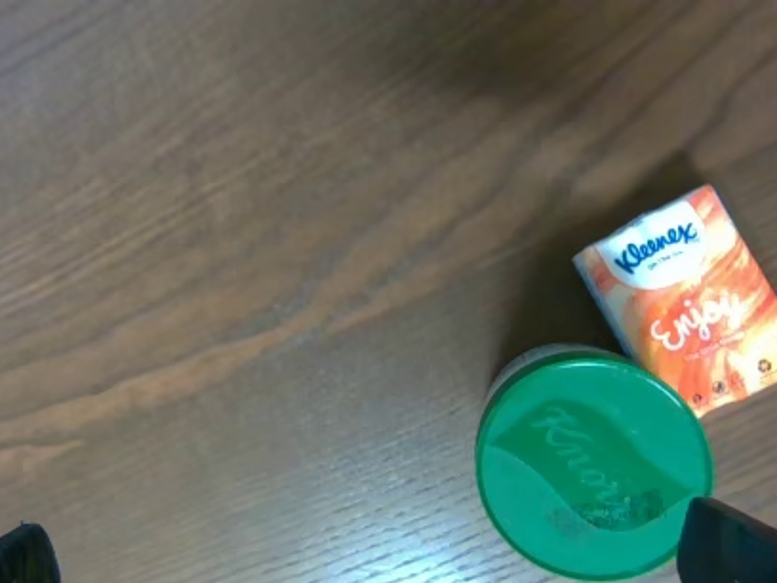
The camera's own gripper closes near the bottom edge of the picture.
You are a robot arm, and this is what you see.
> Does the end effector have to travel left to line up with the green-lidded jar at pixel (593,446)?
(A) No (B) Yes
A
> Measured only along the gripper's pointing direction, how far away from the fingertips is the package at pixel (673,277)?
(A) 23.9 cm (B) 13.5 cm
B
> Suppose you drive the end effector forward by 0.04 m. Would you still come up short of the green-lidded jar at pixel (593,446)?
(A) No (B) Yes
B
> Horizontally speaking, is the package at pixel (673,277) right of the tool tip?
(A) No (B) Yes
B
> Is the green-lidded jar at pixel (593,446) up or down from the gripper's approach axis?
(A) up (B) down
B
